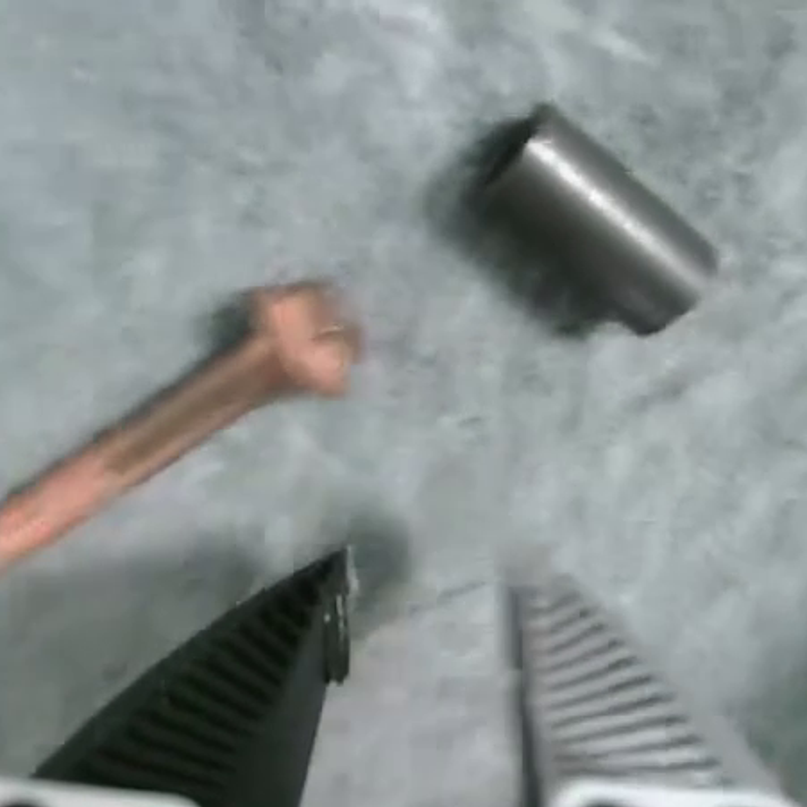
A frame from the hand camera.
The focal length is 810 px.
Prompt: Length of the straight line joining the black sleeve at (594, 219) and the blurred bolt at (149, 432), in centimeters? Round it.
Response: I'd say 7 centimeters.

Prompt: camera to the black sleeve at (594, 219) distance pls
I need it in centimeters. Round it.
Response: It's 11 centimeters away.

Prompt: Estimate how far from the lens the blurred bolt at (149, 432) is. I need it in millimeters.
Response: It's roughly 128 millimeters from the lens.

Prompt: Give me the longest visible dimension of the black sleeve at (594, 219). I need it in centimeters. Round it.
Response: I'd say 4 centimeters.

